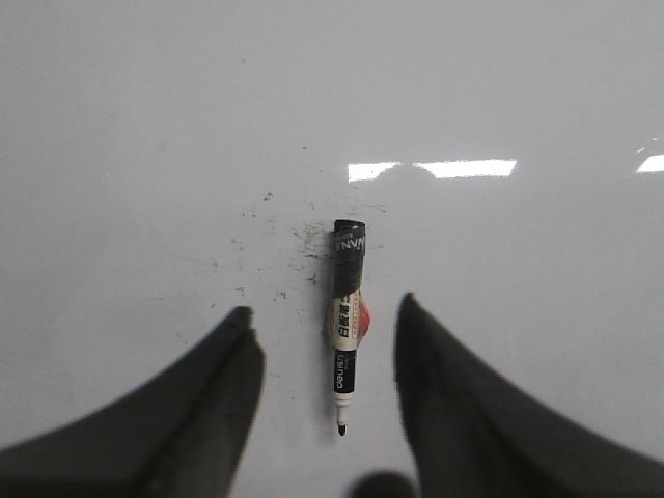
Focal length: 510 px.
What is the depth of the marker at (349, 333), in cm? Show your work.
True size ≈ 12.7 cm
Edges: (349, 220), (349, 406)
Size in the image = 406 − 220 = 186 px
Distance = focal length × true size ÷ size in the image = 510 × 12.7 ÷ 186 = 34.8 cm
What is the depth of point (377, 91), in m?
0.35
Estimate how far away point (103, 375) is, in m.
0.36
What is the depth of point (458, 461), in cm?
8.5
